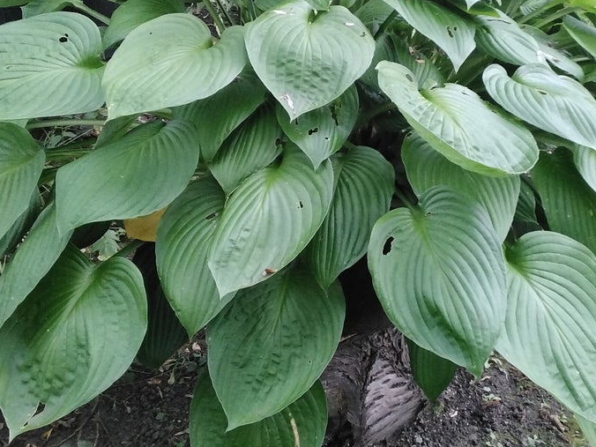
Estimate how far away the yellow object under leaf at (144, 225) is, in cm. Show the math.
Edge pixels: (123, 222), (165, 210)
Actual span ≈ 7.6 cm
Span in the image = √((165 − 123)² + (222 − 210)²) = 44 px
Focal length ≈ 650 px
Distance from the camera = focal length × actual span ÷ span in the image = 650 × 7.6 ÷ 44 = 112.3 cm
